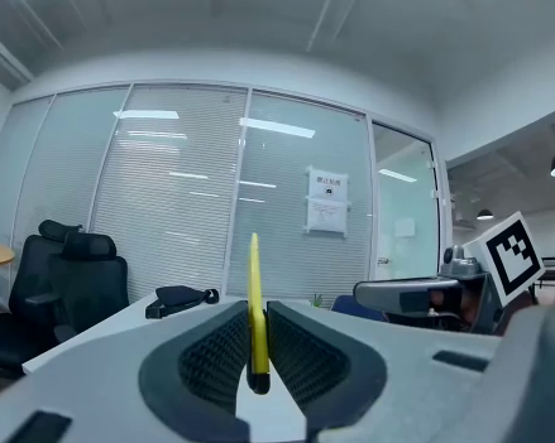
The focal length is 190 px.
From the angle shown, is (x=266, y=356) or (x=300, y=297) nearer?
(x=266, y=356)

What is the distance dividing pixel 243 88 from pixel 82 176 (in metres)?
1.458

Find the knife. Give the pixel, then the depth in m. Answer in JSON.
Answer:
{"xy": [254, 282], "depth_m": 0.123}

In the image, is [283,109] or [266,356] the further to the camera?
[283,109]

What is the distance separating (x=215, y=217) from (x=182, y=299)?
55.2 centimetres

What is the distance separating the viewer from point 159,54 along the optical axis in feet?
3.911

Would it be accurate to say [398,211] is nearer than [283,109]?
No

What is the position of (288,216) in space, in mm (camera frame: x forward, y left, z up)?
(1311, -79, 35)

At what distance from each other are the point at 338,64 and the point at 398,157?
3.585ft

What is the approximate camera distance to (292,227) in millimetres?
1309

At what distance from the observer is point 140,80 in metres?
1.129

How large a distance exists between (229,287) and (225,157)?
890mm

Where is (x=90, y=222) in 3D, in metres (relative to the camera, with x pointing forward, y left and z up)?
(0.977, 1.309, -0.028)

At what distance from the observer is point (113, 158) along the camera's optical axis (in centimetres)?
106.1

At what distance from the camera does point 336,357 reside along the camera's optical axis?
2.37 inches

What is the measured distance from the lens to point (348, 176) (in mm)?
1440

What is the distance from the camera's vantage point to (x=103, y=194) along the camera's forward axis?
1.027 m

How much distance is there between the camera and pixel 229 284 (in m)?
1.186
